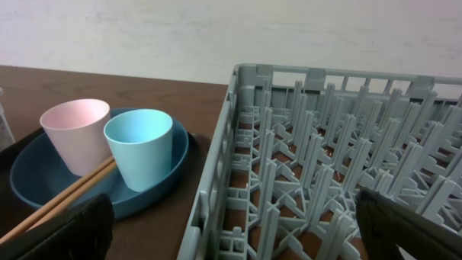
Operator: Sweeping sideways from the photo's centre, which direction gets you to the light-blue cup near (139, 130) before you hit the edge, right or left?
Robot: left
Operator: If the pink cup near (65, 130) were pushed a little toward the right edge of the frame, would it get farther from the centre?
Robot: no
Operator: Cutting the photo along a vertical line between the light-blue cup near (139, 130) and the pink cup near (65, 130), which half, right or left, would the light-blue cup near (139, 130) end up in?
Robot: right
